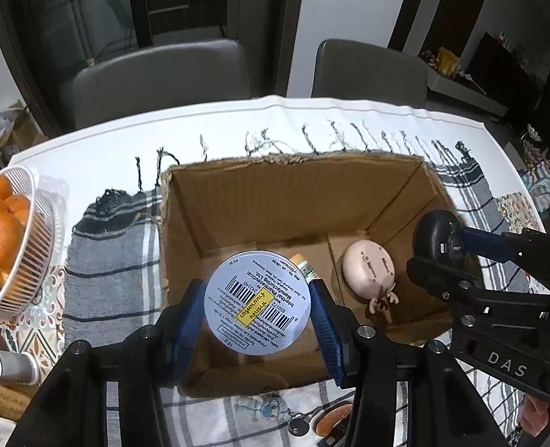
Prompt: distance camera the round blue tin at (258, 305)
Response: It's 10.1 centimeters away.

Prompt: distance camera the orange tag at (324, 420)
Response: It's 20.4 centimeters away.

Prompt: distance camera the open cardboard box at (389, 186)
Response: It's 23.2 centimeters away.

